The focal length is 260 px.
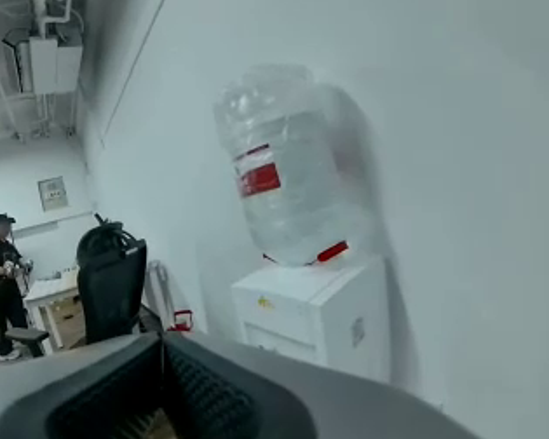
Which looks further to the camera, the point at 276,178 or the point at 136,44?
the point at 136,44

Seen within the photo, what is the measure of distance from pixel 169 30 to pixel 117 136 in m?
1.29

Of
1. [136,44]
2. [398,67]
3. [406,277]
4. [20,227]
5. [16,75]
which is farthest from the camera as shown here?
[20,227]

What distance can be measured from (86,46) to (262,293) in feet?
9.70

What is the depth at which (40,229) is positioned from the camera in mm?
2791

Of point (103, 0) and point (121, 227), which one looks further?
point (103, 0)

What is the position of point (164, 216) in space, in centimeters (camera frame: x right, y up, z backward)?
(-69.3, 0.9, -159.6)

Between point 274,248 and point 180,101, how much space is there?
2.949 ft

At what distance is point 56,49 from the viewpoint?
1440mm

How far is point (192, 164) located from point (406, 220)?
925mm

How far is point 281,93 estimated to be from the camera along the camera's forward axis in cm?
55.7

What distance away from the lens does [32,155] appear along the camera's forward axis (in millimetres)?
2758

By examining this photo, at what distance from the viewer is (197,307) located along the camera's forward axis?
1557mm

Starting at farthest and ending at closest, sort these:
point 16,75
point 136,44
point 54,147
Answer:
point 54,147 > point 16,75 > point 136,44

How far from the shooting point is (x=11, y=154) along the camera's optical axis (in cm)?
254.0

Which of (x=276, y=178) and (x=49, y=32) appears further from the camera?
(x=49, y=32)

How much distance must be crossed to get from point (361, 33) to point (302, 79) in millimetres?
178

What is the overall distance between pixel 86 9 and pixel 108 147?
1404 mm

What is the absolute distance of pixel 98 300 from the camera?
78.9 centimetres

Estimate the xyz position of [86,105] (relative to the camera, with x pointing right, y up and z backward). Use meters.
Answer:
(-2.159, 1.400, -2.408)

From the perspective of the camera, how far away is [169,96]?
117.1cm

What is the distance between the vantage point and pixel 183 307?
1732 millimetres

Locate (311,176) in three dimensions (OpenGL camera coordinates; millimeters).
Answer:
(78, 88, -576)
